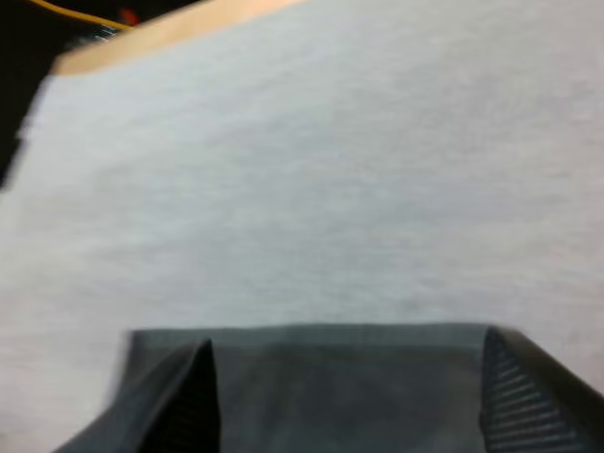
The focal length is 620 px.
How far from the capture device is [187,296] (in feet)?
1.649

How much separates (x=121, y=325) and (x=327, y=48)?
0.296 m

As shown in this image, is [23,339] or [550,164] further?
[23,339]

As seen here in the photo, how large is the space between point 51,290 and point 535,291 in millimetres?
460

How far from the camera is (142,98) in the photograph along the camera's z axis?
692 mm

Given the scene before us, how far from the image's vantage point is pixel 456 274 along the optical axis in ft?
1.218

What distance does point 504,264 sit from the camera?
1.167ft

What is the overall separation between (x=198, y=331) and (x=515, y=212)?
9.45 inches

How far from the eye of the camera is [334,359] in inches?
15.48

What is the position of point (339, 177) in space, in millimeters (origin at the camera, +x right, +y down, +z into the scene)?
(29, -37, 469)

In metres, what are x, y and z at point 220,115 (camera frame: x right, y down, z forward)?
(-0.077, -0.106, 0.599)

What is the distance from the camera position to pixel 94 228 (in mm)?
616

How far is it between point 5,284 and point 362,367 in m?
0.454

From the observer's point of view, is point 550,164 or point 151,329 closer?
point 550,164

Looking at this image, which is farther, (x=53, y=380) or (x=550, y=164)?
(x=53, y=380)

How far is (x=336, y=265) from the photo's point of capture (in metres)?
0.430

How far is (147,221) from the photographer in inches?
22.80

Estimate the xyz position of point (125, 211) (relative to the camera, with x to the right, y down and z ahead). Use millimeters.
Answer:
(-170, -14, 607)

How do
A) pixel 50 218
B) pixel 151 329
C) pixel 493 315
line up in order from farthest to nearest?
pixel 50 218 → pixel 151 329 → pixel 493 315

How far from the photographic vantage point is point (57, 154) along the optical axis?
735 mm

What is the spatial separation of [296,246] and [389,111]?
0.123 metres

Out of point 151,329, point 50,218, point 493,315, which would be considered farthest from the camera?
point 50,218
